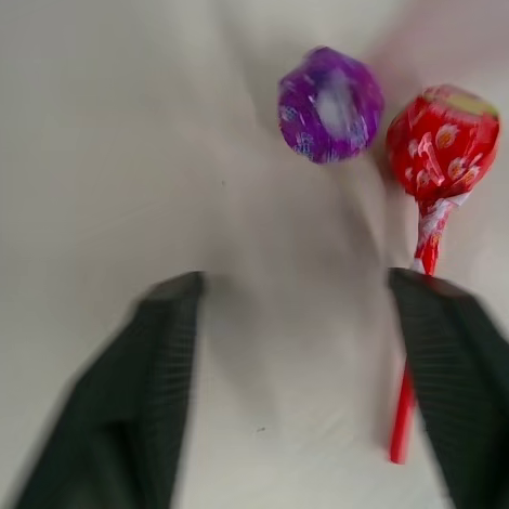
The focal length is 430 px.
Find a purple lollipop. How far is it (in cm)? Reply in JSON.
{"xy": [330, 98], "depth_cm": 8.9}
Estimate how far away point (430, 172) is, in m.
0.096
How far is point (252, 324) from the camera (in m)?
0.107
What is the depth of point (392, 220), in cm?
11.0
